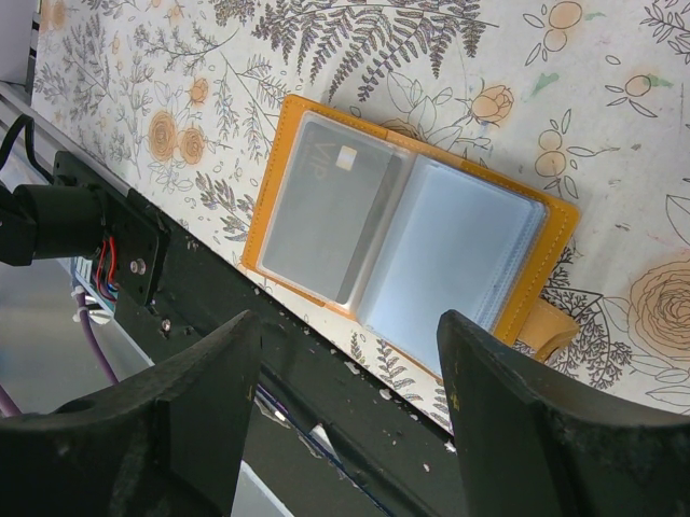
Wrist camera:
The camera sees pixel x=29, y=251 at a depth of 0.359 meters.
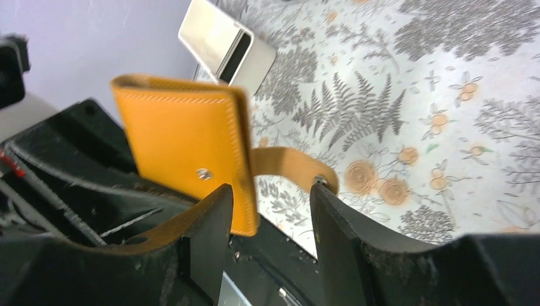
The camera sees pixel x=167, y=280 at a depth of 0.059 meters.
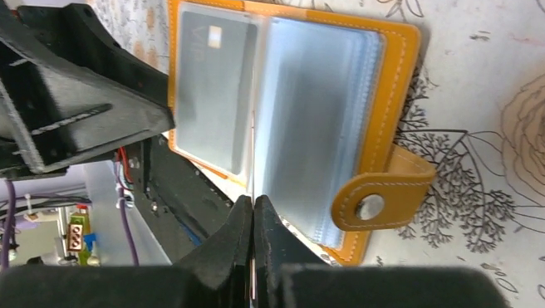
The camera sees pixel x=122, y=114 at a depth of 0.206 meters.
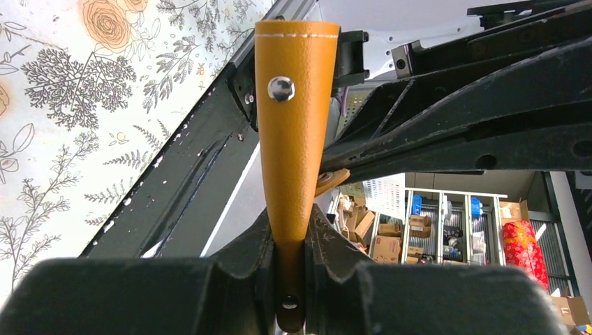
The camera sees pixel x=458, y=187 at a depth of 4.386 meters.
